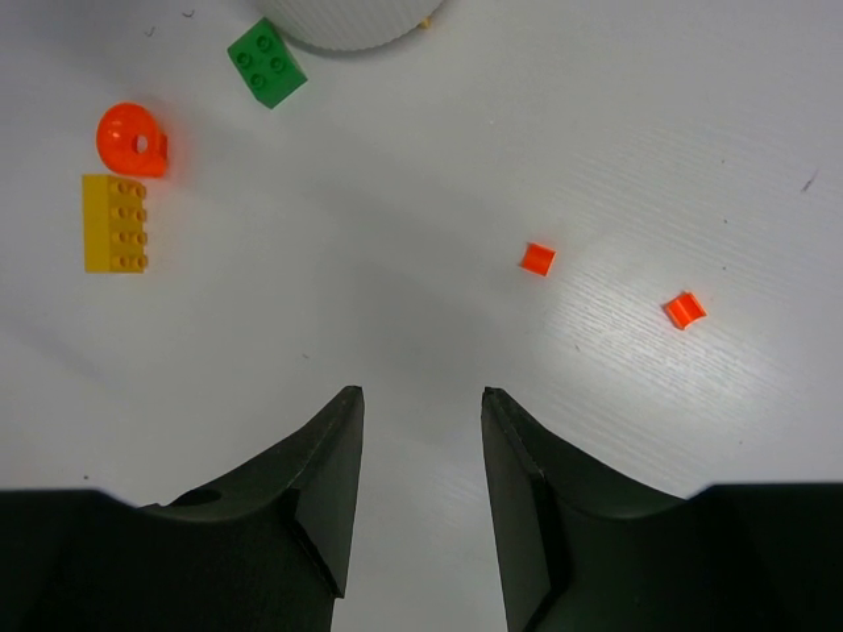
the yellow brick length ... 2.5 inches
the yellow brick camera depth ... 13.3 inches
